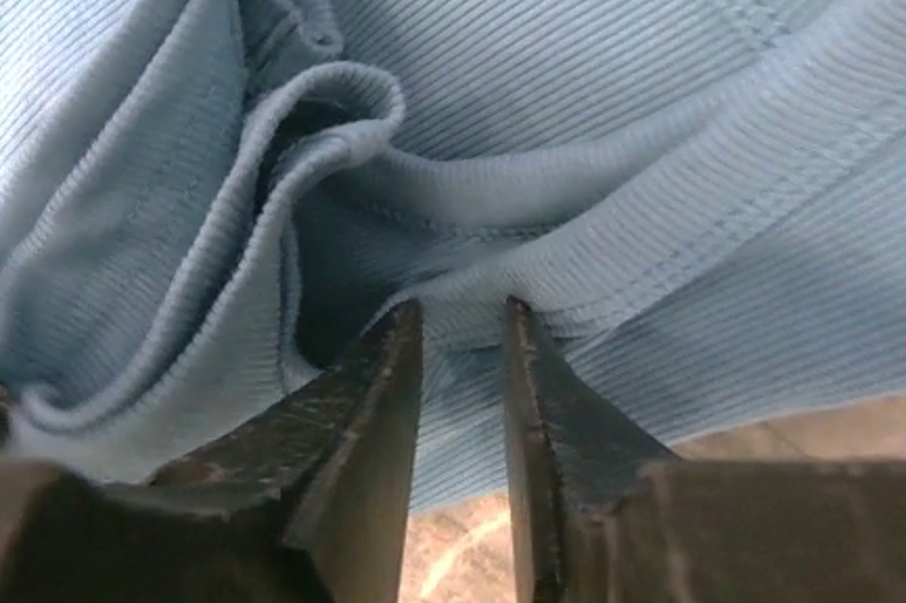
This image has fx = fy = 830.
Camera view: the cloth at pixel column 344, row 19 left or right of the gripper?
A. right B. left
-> B
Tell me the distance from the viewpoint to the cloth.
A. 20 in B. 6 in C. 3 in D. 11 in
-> B
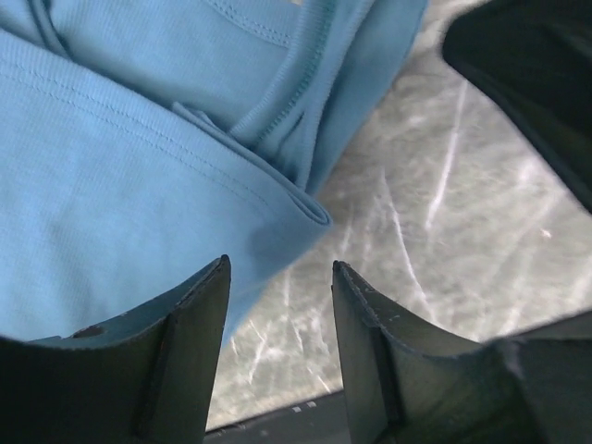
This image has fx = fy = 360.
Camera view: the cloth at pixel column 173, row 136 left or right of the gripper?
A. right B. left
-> B
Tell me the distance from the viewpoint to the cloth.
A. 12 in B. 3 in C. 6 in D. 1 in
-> C
